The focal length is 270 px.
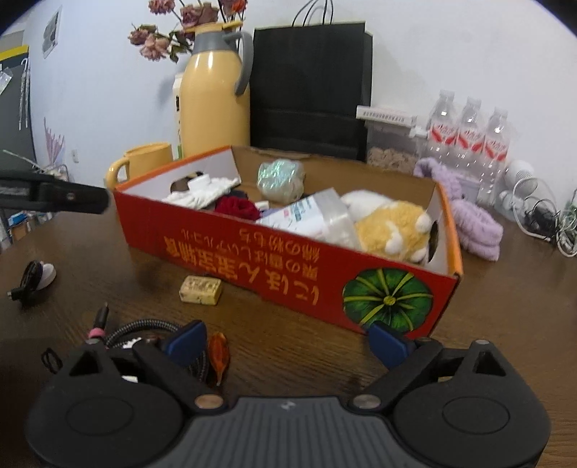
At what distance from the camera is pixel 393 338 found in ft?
0.339

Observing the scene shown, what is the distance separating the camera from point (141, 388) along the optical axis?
0.178 feet

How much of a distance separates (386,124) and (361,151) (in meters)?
0.089

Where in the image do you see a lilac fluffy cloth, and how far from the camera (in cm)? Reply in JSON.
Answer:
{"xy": [469, 219], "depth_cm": 28.4}

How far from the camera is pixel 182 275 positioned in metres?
0.242

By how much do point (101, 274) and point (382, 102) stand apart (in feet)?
2.031

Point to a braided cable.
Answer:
(143, 326)

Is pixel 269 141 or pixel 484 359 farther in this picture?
pixel 269 141

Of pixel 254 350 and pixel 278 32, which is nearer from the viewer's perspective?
pixel 254 350

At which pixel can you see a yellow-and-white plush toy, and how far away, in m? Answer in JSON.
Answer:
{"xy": [389, 226], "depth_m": 0.223}

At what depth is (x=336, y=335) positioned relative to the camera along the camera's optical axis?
19.1cm

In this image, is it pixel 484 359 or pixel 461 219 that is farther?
pixel 461 219

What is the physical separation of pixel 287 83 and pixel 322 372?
545 mm

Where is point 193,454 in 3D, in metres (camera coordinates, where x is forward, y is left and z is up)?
(0.037, 0.018, -0.036)

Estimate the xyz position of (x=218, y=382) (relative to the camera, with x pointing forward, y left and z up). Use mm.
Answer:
(154, 45, -78)

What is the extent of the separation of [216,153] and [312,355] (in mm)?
342

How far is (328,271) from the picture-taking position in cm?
17.3

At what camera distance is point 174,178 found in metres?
0.323

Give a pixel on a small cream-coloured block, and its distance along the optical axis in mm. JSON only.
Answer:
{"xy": [200, 289], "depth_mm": 211}

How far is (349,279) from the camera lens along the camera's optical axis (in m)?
0.169

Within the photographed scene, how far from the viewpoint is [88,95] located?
0.869m
